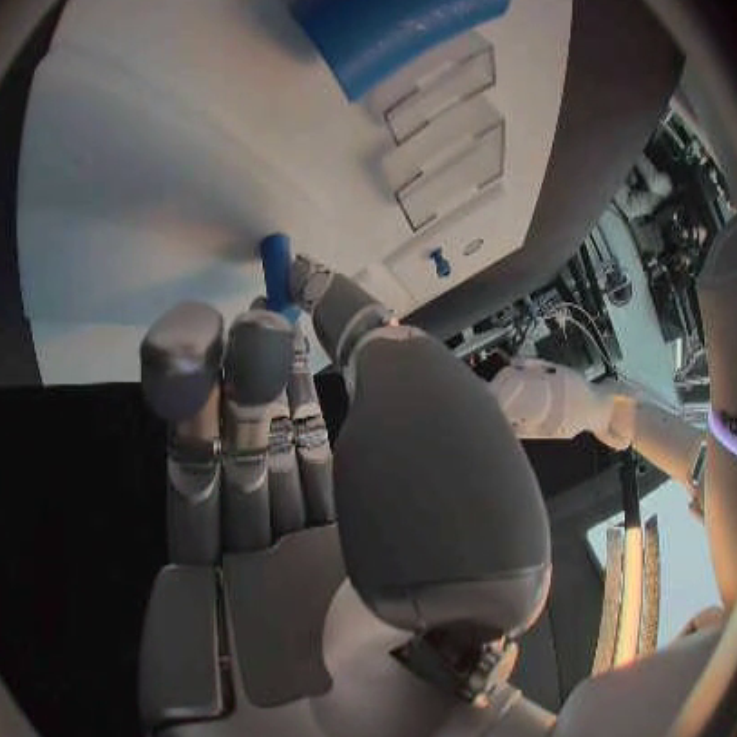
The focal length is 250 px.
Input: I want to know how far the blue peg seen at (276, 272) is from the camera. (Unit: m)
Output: Its depth is about 0.111 meters.
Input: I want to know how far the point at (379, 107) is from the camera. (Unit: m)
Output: Its depth is about 0.087 meters.
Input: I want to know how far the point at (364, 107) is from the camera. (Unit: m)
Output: Its depth is about 0.085 meters.
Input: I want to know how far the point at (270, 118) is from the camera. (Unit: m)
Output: Its depth is about 0.072 meters.
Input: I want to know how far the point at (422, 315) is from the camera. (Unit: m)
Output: Its depth is about 0.395 meters.
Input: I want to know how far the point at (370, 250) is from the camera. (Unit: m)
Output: Its depth is about 0.180 meters.
